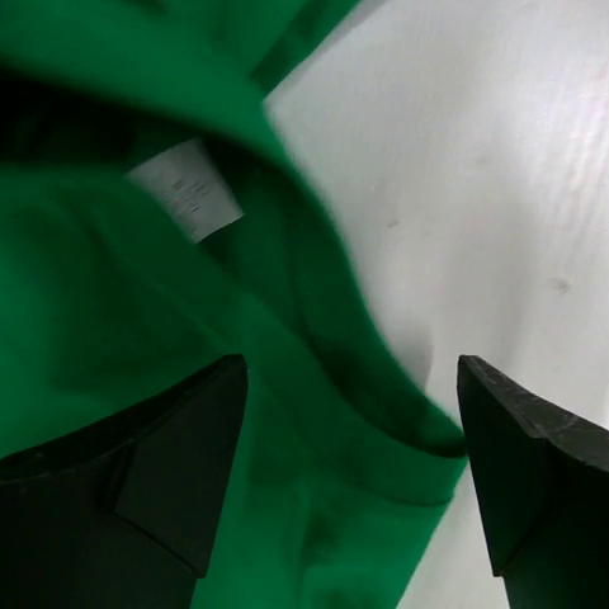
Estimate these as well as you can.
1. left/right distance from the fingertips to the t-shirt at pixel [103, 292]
left: 7.2 cm
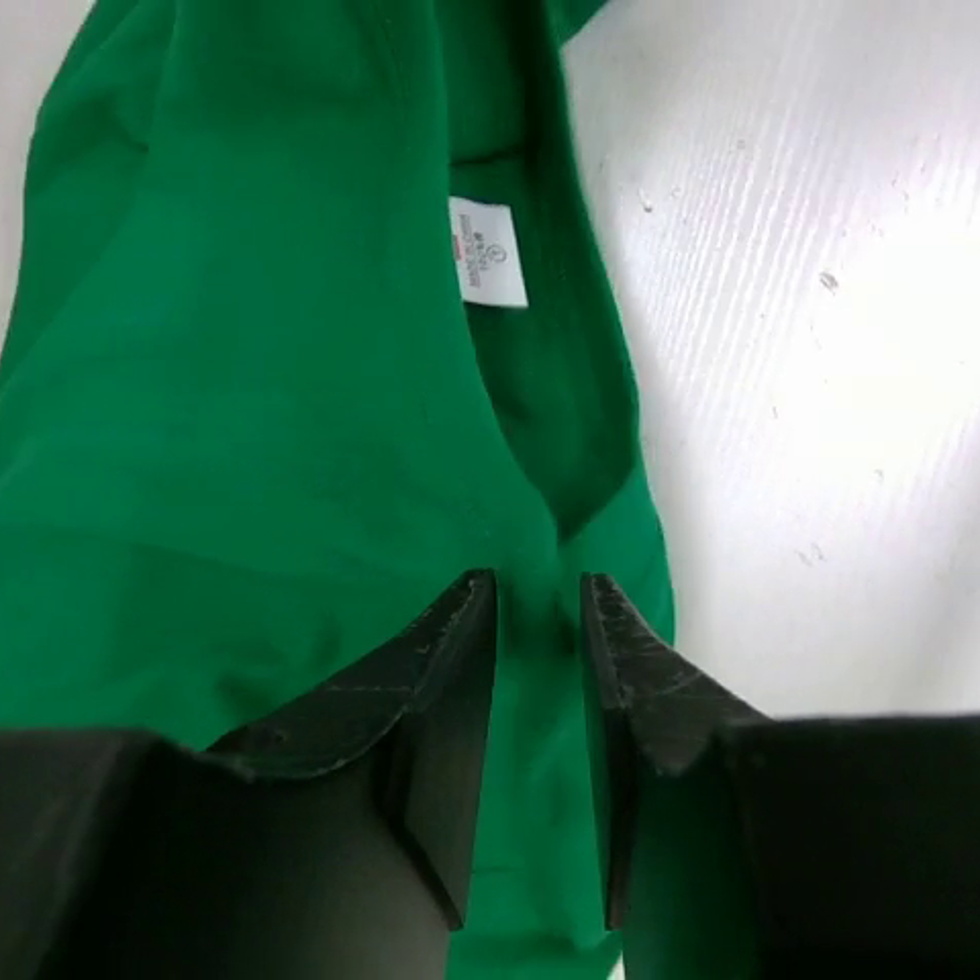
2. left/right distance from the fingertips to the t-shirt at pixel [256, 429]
left: 8.8 cm
